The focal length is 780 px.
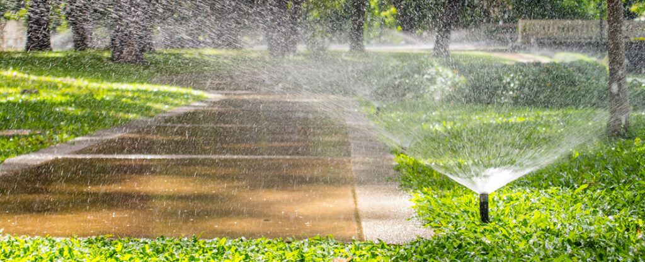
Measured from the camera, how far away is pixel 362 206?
529 cm

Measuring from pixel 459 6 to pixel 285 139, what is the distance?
20707mm

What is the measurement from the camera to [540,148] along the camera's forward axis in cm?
762

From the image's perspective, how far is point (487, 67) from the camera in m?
16.0

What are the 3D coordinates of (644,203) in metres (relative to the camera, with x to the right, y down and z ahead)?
(2.09, 0.47, 5.09)

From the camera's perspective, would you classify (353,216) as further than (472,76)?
No

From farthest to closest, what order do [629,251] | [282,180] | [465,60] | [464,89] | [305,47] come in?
[305,47] > [465,60] > [464,89] > [282,180] > [629,251]

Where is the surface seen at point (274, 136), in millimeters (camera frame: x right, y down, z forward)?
(-556, 65, 9039)

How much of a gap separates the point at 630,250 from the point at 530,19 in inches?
1249

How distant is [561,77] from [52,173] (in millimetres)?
9987

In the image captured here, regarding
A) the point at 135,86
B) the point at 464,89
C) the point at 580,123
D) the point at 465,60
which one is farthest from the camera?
the point at 465,60

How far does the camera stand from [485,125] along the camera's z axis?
9.72 m

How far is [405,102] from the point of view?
13641 mm

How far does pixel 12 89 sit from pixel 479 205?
11.4m

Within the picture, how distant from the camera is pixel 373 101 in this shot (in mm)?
13438

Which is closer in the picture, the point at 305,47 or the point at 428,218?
the point at 428,218

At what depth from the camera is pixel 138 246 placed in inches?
167

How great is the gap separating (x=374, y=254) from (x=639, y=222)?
1698 mm

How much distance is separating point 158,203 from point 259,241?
4.19 feet

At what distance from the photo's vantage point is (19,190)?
573cm

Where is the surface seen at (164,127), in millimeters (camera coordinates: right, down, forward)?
(-2037, -49, 10109)

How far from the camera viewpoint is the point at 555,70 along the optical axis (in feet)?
46.1

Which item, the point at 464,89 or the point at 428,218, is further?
the point at 464,89
